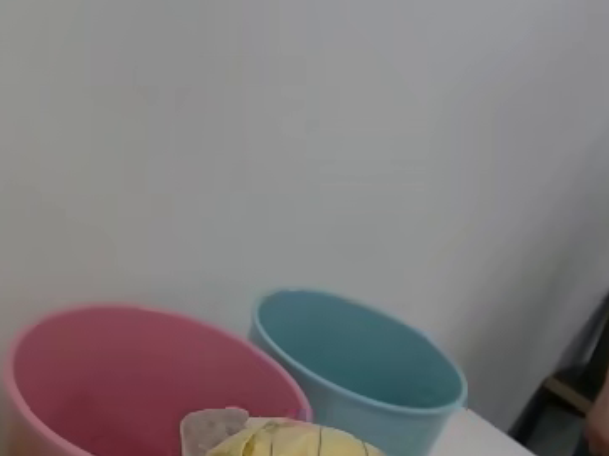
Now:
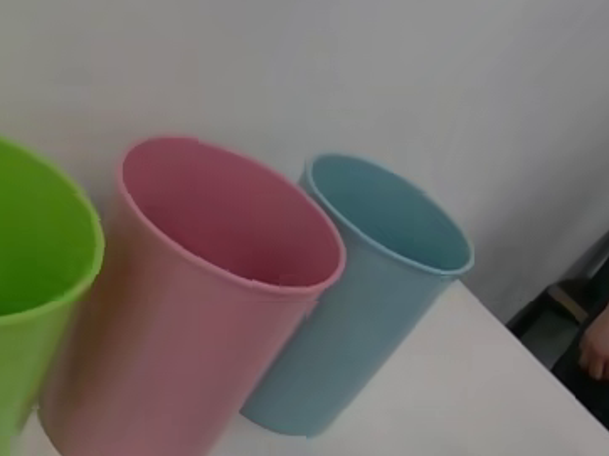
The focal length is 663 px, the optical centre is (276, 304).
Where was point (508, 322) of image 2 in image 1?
[513, 430]
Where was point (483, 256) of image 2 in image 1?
[471, 365]
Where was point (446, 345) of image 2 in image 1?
out of view
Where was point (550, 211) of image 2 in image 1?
[530, 305]
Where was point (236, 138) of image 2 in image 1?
[171, 293]
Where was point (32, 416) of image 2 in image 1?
out of view
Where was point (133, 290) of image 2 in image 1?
out of view
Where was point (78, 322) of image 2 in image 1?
out of view
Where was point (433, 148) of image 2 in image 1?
[394, 265]
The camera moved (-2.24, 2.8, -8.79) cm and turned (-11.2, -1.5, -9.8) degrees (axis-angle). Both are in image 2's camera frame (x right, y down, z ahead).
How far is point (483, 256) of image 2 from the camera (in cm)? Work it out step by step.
Same point in image 1: (471, 365)
Lens distortion: small
Corrected for the turn = (471, 365) rotated by (11.2, 1.5, 9.8) degrees = (487, 270)
Disparity in y = 270 - 256 = 14 px
Pixels from centre = 270 - 304 = -34 px
Depth = (focal length * move down - pixels from centre * move ahead) / disparity = (663 * 2.8 - (-34) * (-8.79)) / 14 = (1856.4 - 298.86) / 14 = 1557.54 / 14 = 111.3 cm
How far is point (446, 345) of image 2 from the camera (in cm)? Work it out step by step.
Same point in image 1: out of view, so can't triangulate
Depth by eye ≈ 88.0 cm
